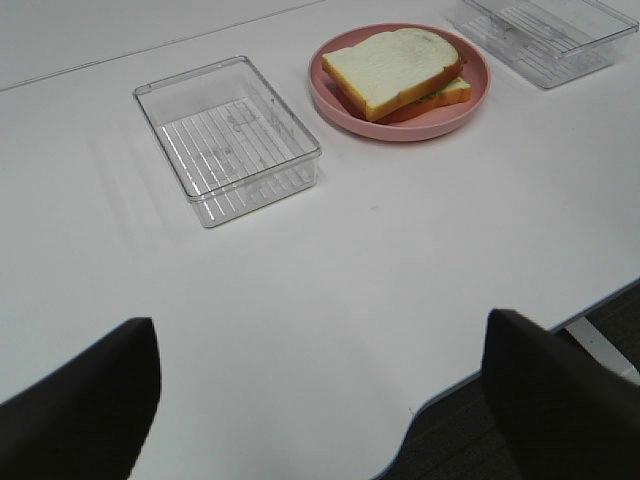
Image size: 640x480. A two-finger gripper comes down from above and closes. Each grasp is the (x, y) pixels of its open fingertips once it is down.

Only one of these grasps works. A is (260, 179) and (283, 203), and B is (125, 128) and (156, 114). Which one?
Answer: A

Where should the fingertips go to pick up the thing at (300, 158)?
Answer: [[256, 120], [293, 107]]

